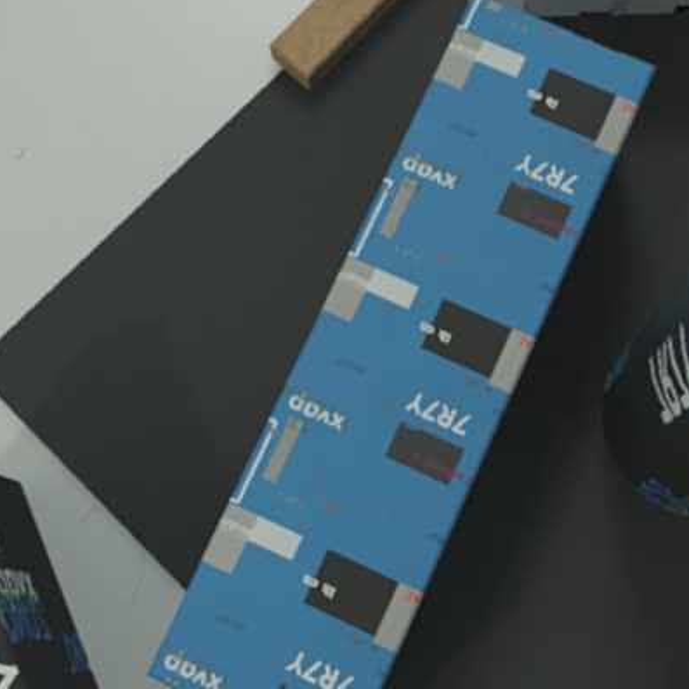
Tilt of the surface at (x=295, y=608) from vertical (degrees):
90°
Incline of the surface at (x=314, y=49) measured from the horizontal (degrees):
1°
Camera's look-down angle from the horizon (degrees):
79°
